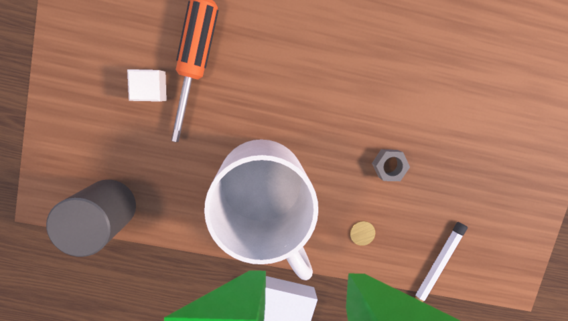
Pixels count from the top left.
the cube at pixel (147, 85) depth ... 0.29 m
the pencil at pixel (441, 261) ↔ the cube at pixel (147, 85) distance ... 0.30 m
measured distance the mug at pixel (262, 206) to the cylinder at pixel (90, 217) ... 0.13 m
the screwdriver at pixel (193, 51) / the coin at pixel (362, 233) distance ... 0.21 m
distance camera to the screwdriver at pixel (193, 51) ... 0.29 m
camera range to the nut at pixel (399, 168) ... 0.33 m
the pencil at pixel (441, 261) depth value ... 0.35 m
